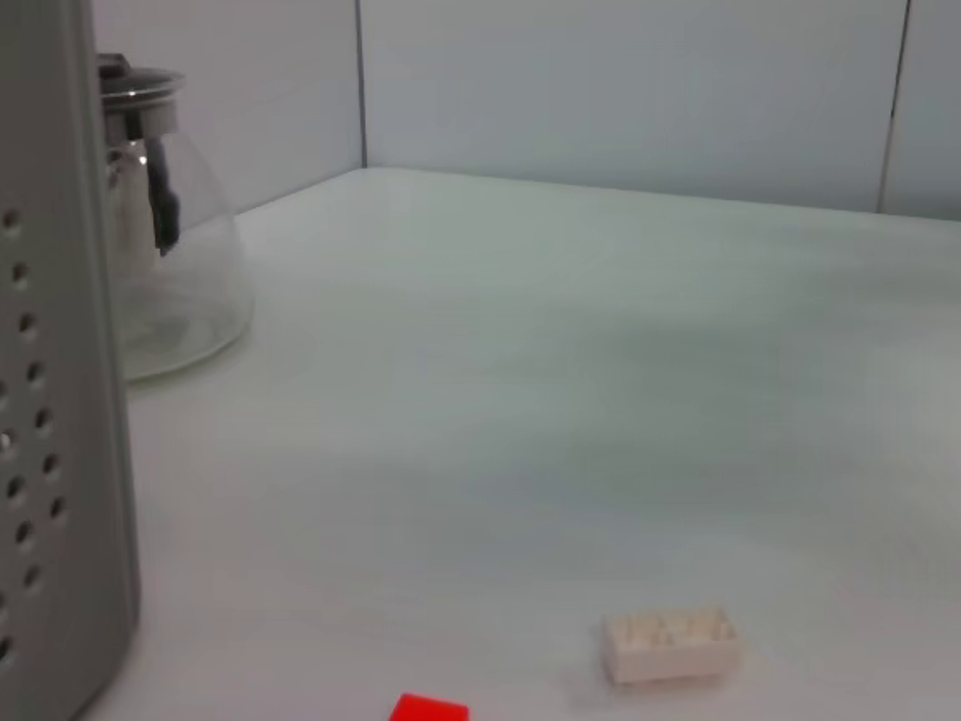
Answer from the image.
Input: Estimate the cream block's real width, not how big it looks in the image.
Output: 1.7 cm
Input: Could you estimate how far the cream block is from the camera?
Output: 25.0 cm
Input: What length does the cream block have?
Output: 3.4 cm
